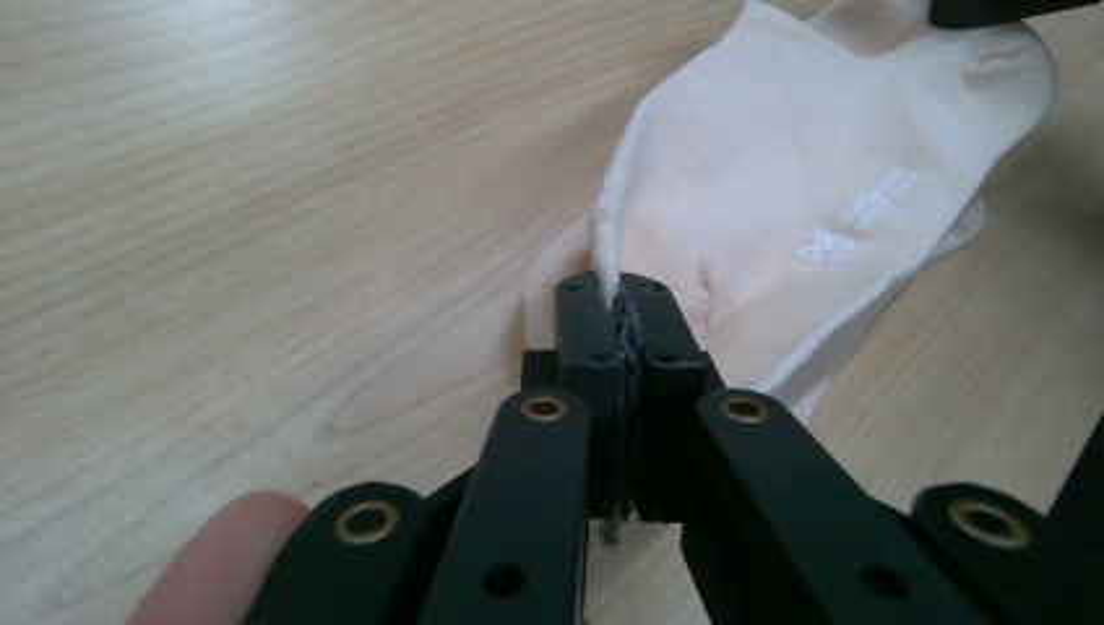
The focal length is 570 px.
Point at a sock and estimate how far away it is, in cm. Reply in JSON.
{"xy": [811, 149], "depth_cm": 16.5}
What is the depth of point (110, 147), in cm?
13.2
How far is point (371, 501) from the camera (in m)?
0.062
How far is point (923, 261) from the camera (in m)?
0.148
